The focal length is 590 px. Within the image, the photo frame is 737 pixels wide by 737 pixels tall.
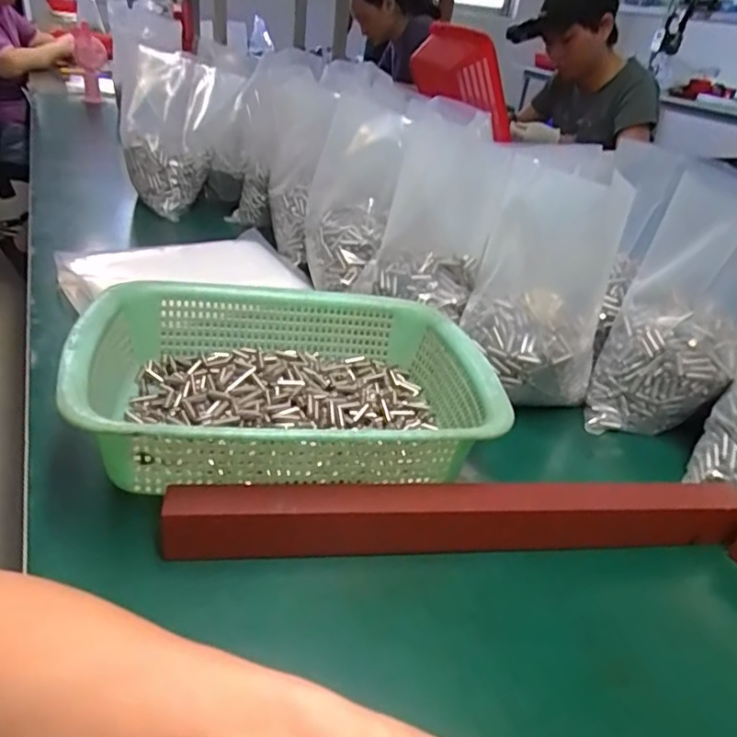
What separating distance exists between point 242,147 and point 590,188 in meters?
0.523

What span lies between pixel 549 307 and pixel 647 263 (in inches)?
3.68

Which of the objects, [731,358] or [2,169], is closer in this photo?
[731,358]

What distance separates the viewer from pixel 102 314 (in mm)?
427

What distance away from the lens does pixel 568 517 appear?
38.7 centimetres

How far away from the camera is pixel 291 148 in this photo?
0.768m

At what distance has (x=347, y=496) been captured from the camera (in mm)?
364

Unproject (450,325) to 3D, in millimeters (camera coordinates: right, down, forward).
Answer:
(71, -37, 509)

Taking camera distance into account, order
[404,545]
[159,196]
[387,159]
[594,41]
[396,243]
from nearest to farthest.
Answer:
[404,545] → [396,243] → [387,159] → [159,196] → [594,41]

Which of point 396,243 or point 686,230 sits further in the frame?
point 396,243

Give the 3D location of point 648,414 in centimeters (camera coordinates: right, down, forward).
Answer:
(24.9, 4.1, 52.4)

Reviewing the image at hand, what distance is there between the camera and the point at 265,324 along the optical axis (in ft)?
1.725

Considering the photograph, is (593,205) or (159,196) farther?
(159,196)

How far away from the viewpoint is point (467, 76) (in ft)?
3.767

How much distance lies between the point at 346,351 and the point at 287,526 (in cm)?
23.4

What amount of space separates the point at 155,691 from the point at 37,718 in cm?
4.4

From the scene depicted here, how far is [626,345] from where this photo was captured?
52.7 cm

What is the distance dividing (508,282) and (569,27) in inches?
40.91

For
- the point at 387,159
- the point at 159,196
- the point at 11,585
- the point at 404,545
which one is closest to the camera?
the point at 11,585

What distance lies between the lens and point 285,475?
0.379 metres

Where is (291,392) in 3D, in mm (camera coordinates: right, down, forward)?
(-58, 18, 445)

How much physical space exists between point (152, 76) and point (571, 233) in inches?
23.63

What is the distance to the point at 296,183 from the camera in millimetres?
752
